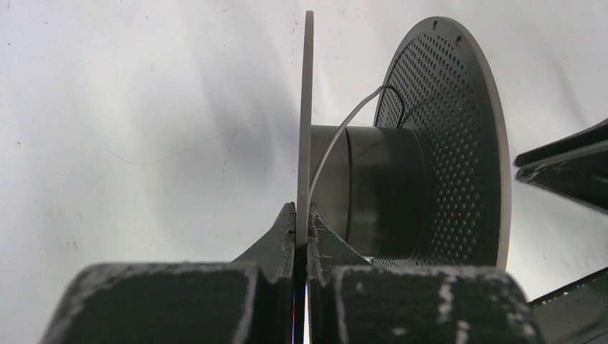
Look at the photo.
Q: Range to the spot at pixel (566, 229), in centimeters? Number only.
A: 39.8
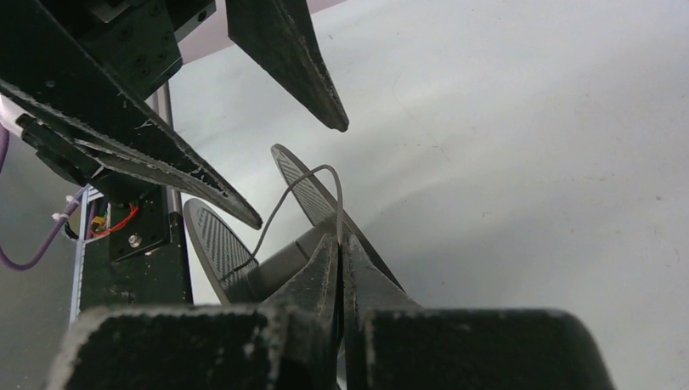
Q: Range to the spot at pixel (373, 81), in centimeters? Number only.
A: 50.6
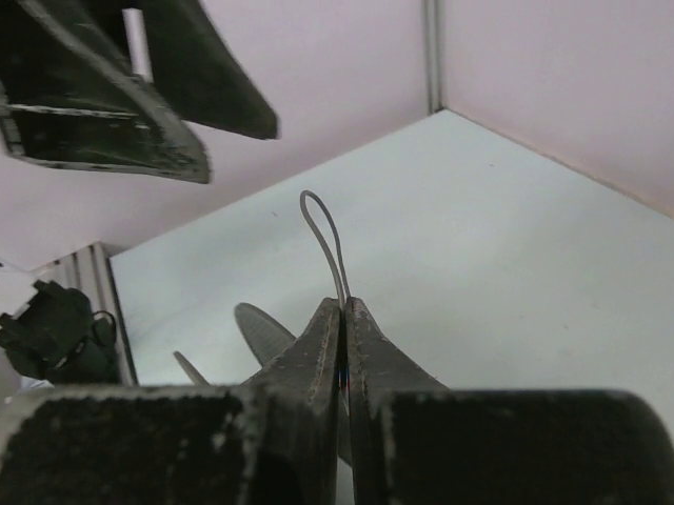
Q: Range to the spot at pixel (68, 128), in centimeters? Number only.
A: 19.0
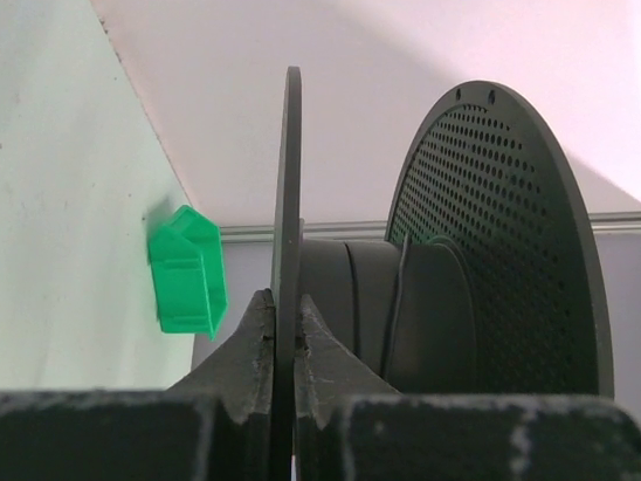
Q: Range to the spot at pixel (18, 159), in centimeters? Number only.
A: 41.5
